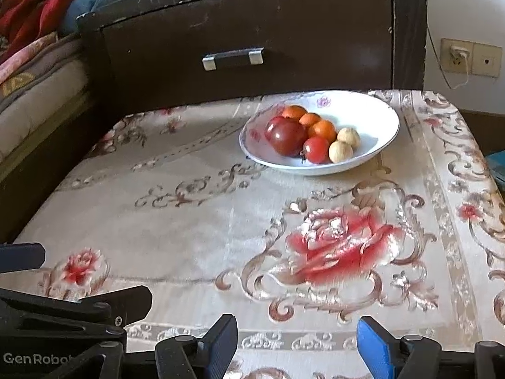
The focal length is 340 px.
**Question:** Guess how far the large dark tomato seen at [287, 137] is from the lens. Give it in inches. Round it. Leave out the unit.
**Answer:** 14

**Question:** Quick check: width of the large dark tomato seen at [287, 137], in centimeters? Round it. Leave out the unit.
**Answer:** 4

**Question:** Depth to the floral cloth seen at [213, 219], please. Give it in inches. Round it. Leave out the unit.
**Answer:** 13

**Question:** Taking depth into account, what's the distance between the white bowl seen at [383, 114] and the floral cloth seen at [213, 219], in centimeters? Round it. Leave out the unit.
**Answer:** 23

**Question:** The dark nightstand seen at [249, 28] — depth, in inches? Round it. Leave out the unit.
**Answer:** 16

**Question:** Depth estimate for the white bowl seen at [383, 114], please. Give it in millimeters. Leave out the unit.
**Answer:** 386

